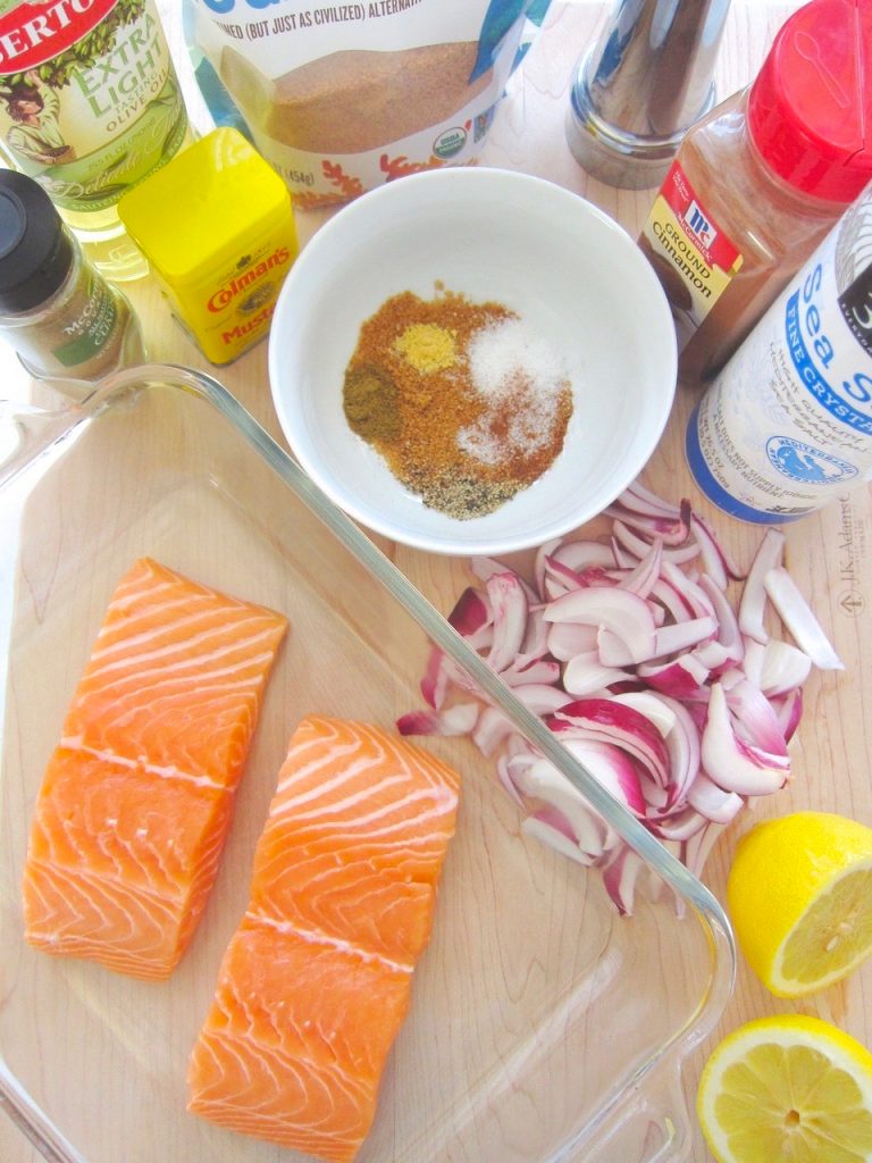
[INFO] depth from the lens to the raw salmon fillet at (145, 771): 46 centimeters
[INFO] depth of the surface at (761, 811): 45 centimeters
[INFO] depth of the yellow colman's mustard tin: 41 centimeters
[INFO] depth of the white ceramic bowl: 47 centimeters
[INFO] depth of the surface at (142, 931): 44 centimeters
